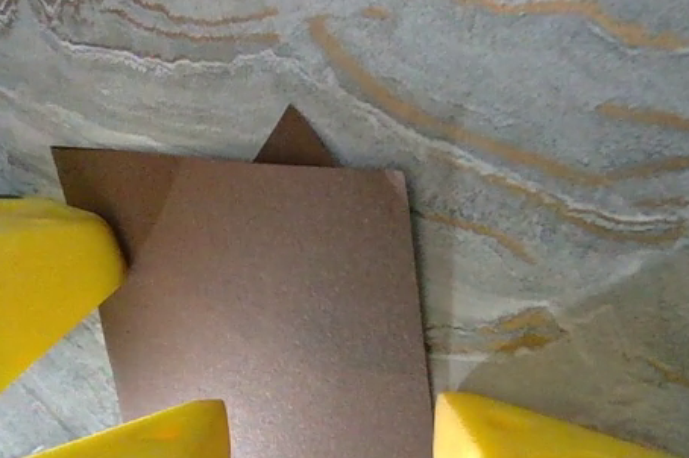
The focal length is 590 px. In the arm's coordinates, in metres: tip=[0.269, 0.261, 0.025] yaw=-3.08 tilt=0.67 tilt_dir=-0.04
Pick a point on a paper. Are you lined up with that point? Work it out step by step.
Paper: pixel (280, 307)
Where the gripper would land if lowered straight down: (368, 392)
Error right in the picture: about -0.018 m
Error up in the picture: about 0.011 m
Picture right, in the arm's axes = (cos(yaw), sin(yaw)) = (cos(-3.08), sin(-3.08)) = (-0.998, -0.062)
Picture up, in the arm's axes = (-sin(yaw), cos(yaw)) = (0.062, -0.998)
Move = error right * picture right + error up * picture up = -0.018 * (-0.998, -0.062) + 0.011 * (0.062, -0.998) = (0.019, -0.010) m
Target = tip + move = (0.269, 0.261) + (0.019, -0.010) = (0.288, 0.251) m
Distance to move = sqrt(0.019^2 + (-0.010)^2) = 0.021 m
Lined up (within 0.02 m)? 0.021 >= 0.02, so no
